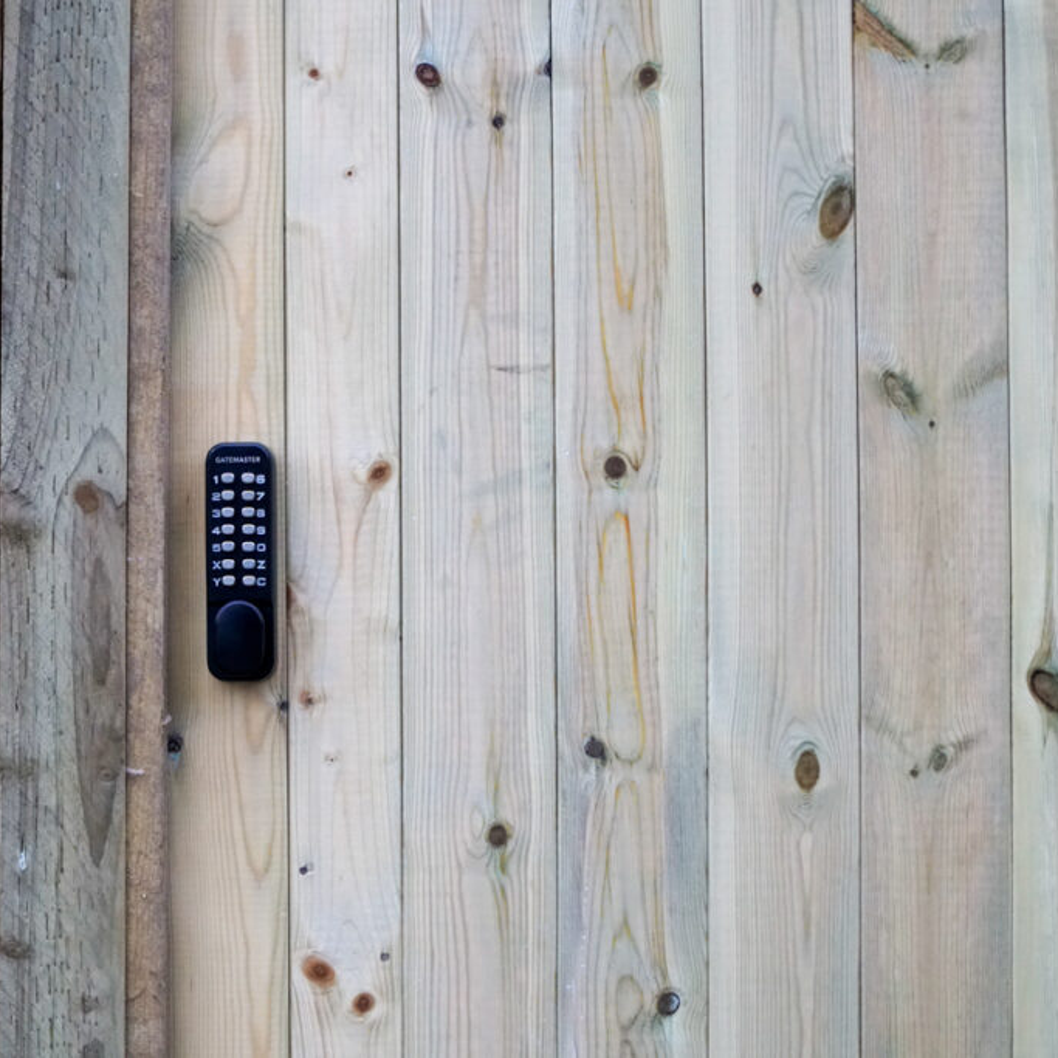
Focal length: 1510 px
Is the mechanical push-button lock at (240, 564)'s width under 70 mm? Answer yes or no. Yes.
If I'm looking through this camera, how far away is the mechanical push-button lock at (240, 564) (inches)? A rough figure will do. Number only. 44
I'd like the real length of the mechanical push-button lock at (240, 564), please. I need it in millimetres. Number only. 174
